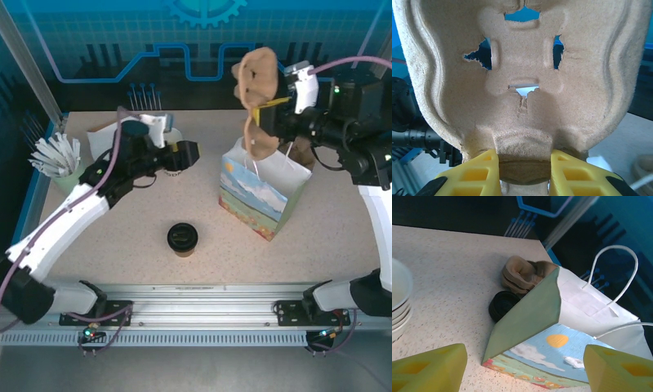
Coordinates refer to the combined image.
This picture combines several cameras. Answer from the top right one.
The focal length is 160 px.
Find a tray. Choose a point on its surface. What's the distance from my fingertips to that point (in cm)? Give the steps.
Where the fingertips would meet: pixel (525, 158), depth ≈ 9.3 cm
Tray: pixel (522, 61), depth ≈ 9.7 cm
Forward = object depth − fingertip depth = 9.7 − 9.3 = 0.4 cm
Right of the fingertips ≈ -0.2 cm
Down from the fingertips ≈ -5.8 cm
Straight-line distance = √(forward² + right² + down²) = √(0.4² + (-0.2)² + (-5.8)²) = 5.8 cm
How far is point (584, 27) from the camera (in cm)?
7.6
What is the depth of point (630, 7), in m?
0.062
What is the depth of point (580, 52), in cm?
8.3
